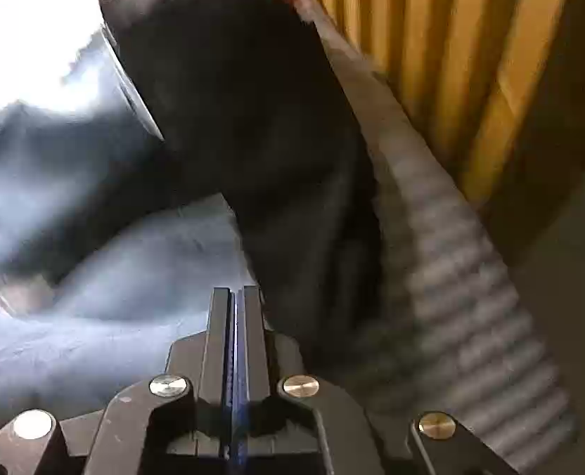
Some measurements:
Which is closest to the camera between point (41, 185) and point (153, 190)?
point (153, 190)
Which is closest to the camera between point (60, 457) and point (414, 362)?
point (60, 457)
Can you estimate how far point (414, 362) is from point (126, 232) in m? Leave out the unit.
0.209
